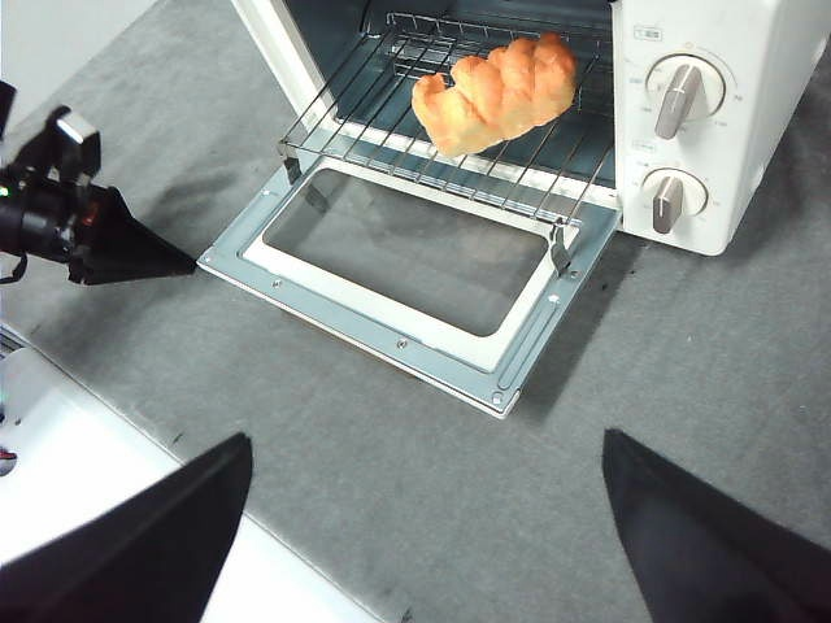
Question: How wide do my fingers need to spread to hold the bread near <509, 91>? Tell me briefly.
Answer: 5.2 centimeters, roughly.

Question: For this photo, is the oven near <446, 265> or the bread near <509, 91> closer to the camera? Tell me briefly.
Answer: I'd say the bread.

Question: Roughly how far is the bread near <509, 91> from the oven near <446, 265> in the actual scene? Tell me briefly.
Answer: 14.3 centimeters or so.

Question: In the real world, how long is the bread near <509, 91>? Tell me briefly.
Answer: Best guess, 10.3 centimeters.

